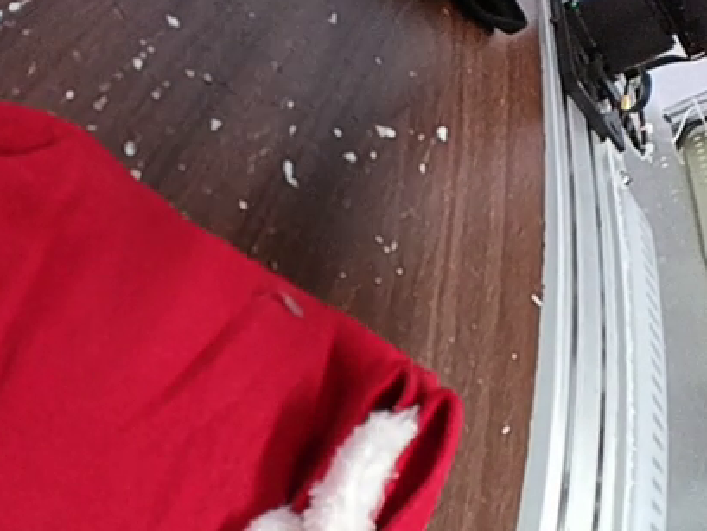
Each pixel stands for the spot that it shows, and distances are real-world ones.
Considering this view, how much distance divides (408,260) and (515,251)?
0.216ft

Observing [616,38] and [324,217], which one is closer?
[324,217]

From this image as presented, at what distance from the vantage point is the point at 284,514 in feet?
0.289

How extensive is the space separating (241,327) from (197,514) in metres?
0.033

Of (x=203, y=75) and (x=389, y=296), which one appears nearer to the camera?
(x=203, y=75)

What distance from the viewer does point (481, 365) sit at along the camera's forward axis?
0.542 feet

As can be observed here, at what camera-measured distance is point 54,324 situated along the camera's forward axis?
75 mm

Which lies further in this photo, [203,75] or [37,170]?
[203,75]

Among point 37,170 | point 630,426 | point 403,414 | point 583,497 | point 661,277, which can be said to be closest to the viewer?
point 37,170

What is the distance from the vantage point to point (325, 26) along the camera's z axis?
0.550ft

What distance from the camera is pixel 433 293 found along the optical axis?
0.159 meters

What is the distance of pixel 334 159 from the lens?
5.82 inches

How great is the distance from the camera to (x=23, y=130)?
0.259 feet

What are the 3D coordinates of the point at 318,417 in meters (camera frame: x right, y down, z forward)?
(-0.006, 0.027, 0.102)

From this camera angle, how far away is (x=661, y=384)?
11.29 inches

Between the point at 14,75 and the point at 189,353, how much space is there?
0.062 m

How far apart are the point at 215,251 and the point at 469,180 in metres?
0.118

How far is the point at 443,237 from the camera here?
0.565 feet

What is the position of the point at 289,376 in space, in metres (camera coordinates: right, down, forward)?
(-0.011, 0.020, 0.101)

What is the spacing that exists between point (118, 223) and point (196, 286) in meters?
0.017

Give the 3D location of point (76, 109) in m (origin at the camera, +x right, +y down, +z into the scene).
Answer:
(-0.052, -0.031, 0.100)

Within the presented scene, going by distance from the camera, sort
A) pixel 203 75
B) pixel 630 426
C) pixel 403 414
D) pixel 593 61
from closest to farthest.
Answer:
pixel 403 414 → pixel 203 75 → pixel 630 426 → pixel 593 61

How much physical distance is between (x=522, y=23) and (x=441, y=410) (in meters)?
0.222
